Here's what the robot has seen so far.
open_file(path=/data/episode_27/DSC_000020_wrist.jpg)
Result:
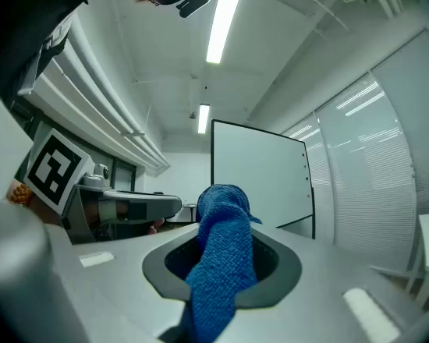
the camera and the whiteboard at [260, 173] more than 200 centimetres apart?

no

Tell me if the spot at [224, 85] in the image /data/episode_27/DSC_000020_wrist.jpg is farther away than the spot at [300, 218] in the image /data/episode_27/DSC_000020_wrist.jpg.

yes

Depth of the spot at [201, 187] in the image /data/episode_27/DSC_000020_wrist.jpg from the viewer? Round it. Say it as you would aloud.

four hundred twenty-seven centimetres

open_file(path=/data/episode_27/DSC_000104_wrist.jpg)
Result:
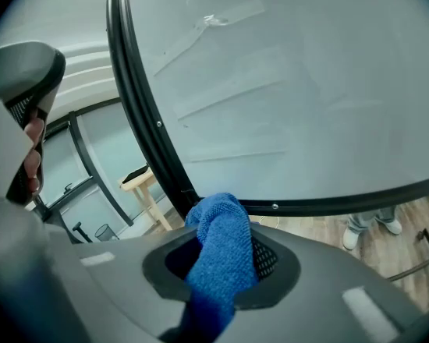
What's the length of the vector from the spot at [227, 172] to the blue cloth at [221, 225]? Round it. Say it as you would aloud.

four centimetres

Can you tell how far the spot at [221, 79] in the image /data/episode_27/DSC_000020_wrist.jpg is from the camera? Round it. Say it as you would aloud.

two hundred five centimetres

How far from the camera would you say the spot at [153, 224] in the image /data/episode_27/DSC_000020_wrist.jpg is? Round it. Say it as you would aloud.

sixteen centimetres

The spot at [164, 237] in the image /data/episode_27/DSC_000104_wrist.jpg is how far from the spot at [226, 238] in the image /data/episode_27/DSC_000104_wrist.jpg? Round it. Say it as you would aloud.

four centimetres

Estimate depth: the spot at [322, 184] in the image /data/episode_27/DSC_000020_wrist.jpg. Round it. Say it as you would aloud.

one hundred thirty centimetres

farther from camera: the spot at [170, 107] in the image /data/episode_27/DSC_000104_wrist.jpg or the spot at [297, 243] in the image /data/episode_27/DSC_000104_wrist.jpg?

the spot at [170, 107] in the image /data/episode_27/DSC_000104_wrist.jpg

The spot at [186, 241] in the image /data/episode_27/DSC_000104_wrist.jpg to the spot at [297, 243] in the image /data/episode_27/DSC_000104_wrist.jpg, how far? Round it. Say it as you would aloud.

seven centimetres

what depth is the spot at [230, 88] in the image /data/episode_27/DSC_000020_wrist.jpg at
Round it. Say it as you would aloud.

two hundred twenty-seven centimetres

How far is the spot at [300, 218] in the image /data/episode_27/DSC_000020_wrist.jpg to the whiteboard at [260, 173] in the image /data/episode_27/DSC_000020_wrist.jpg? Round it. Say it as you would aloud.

sixty-seven centimetres

